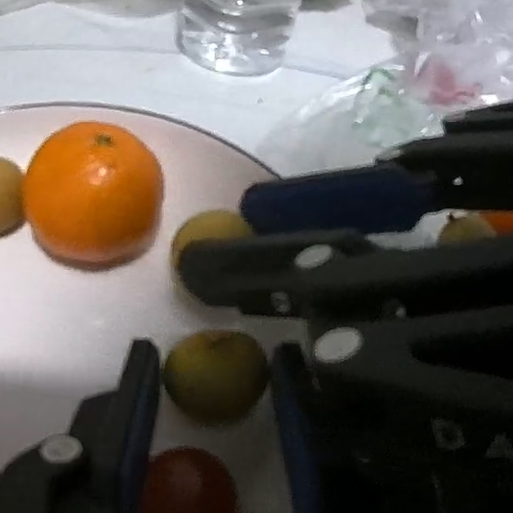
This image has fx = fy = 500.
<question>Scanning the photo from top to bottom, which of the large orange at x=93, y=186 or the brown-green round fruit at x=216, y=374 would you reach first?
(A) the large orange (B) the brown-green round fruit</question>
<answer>(A) the large orange</answer>
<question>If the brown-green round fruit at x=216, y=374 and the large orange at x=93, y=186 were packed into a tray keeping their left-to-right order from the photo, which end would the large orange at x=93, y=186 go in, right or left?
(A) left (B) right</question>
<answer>(A) left</answer>
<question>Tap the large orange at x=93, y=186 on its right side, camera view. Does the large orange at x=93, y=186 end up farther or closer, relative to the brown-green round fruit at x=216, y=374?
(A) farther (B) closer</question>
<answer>(A) farther</answer>
